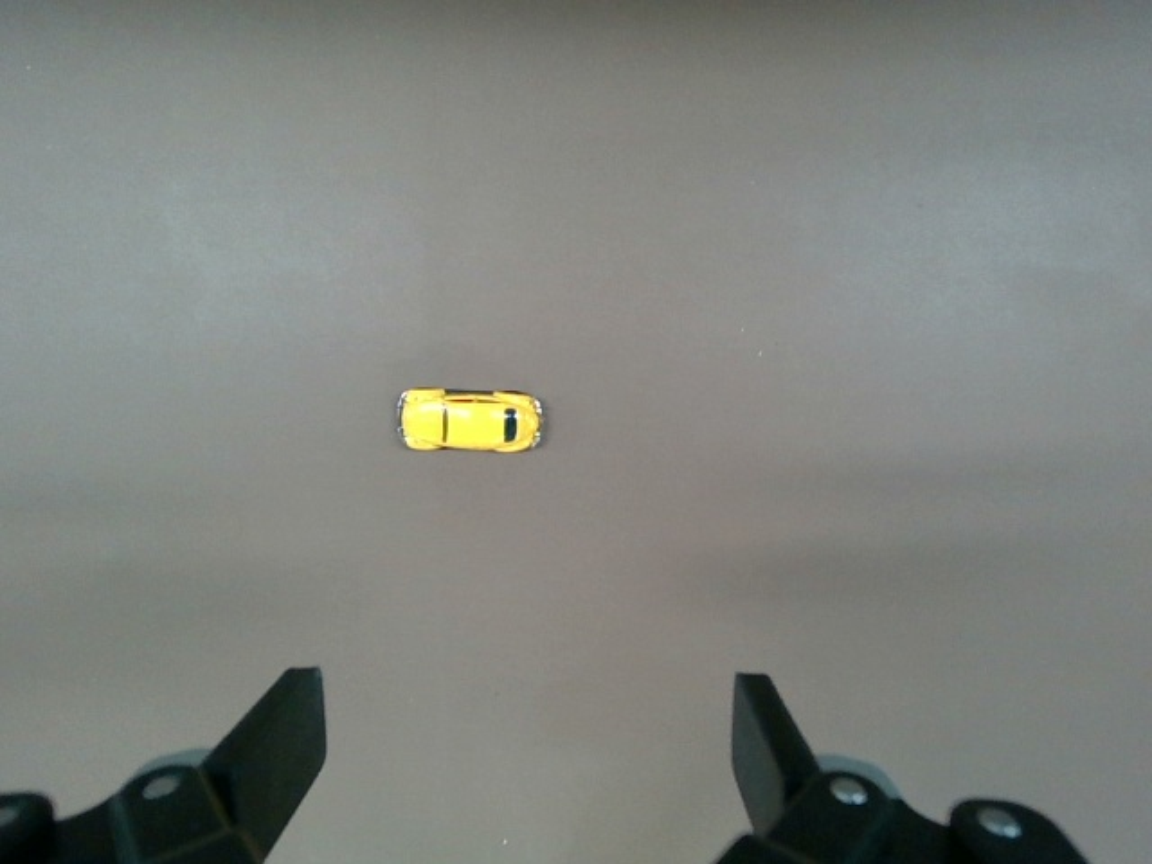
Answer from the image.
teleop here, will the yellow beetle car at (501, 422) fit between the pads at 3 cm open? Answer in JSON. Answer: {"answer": false}
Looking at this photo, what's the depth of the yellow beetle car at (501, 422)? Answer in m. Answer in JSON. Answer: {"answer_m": 0.523}
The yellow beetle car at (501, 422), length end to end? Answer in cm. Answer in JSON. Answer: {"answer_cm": 10.9}
